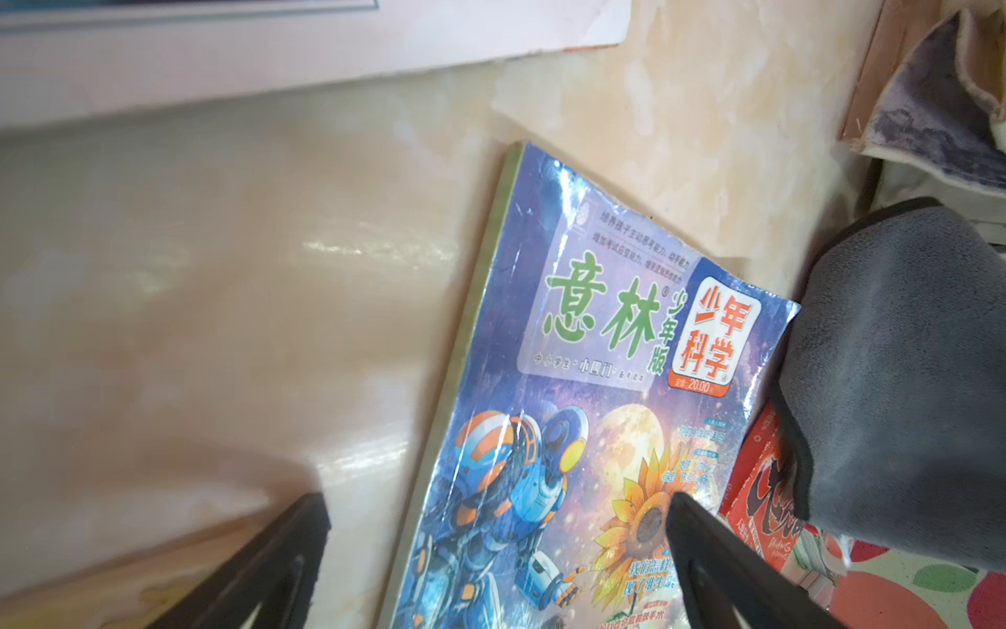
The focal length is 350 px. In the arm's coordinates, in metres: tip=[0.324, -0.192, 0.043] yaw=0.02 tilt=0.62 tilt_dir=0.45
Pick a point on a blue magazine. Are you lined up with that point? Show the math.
Blue magazine: pixel (544, 435)
Going straight down, the gripper lands at: (460, 462)
Offset right in the picture ≈ 0.035 m
Offset up in the picture ≈ -0.003 m
Picture right, in the arm's axes = (cos(yaw), sin(yaw)) = (cos(0.02), sin(0.02)) = (1.000, 0.020)
Picture up, in the arm's axes = (-sin(yaw), cos(yaw)) = (-0.020, 1.000)
Move = offset right · picture right + offset up · picture up = 0.035 · (1.000, 0.020) + (-0.003) · (-0.020, 1.000) = (0.035, -0.002) m
Target = tip + move = (0.324, -0.192) + (0.035, -0.002) = (0.359, -0.194) m
Distance to move = √(0.035² + (-0.002)²) = 0.035 m
Lined up (within 0.02 m)? 0.035 ≥ 0.02, so no
